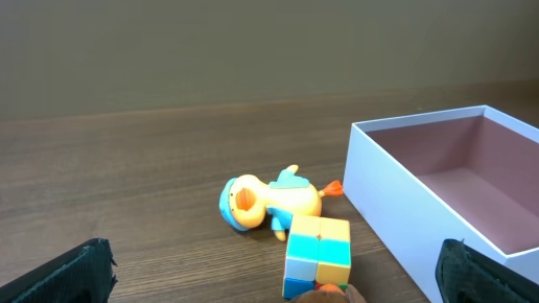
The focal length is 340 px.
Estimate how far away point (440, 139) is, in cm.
41.3
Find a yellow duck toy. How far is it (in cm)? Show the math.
Position in the image: (283, 197)
Opposite edges: (223, 215), (342, 192)
Size in the image = √((342 − 223)² + (215 − 192)²) = 121 px
Real size ≈ 12.2 cm
Depth = focal length × real size / size in the image = 340 × 12.2 / 121 = 34.3 cm
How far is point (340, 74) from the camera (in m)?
0.665
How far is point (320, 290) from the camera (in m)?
0.225
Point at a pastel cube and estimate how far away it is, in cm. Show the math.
Position in the image: (334, 228)
Opposite edges: (320, 227), (349, 230)
Size in the image = √((349 − 320)² + (230 − 227)²) = 29 px
Real size ≈ 2.4 cm
Depth = focal length × real size / size in the image = 340 × 2.4 / 29 = 28.1 cm
